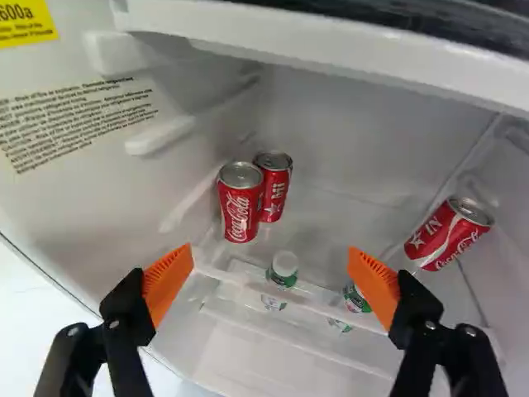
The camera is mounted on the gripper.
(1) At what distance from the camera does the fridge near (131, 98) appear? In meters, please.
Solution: Around 0.13 m.
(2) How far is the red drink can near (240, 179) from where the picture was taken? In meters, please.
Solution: Maybe 0.23 m.
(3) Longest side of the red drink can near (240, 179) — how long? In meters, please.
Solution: About 0.11 m.
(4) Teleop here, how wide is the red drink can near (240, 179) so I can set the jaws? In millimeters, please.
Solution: Somewhere near 50 mm.
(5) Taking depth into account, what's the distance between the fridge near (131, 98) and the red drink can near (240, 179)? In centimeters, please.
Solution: Close to 12 cm.
